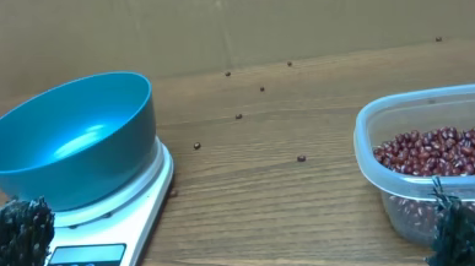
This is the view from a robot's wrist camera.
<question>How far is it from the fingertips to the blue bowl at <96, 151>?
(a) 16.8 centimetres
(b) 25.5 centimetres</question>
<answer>b</answer>
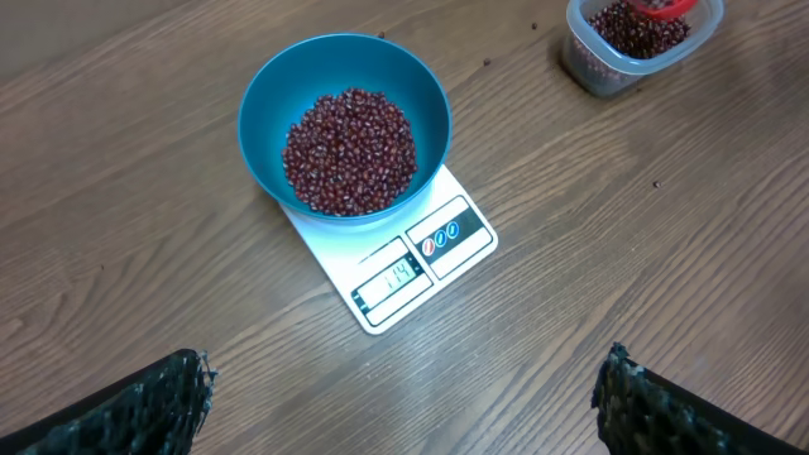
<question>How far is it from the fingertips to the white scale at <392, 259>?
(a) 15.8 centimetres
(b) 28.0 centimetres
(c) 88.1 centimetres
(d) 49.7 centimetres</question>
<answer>b</answer>
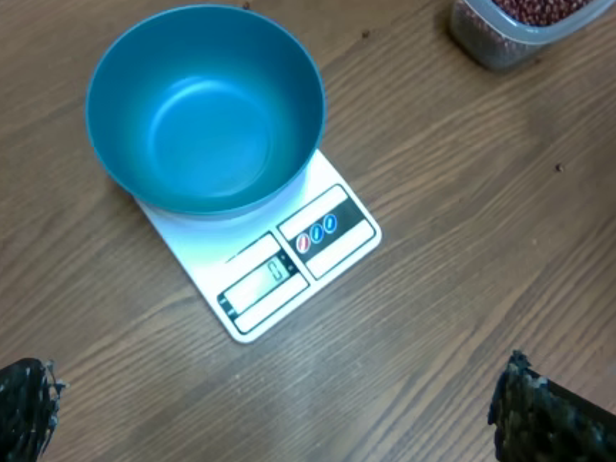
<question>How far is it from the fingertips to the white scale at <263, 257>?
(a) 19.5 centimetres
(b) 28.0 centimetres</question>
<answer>b</answer>
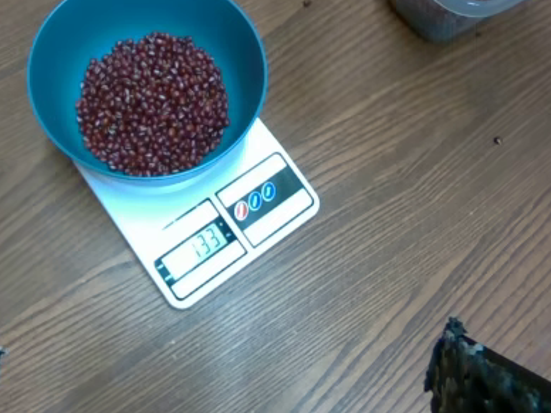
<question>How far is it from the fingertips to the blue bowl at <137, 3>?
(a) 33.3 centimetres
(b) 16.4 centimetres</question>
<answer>a</answer>
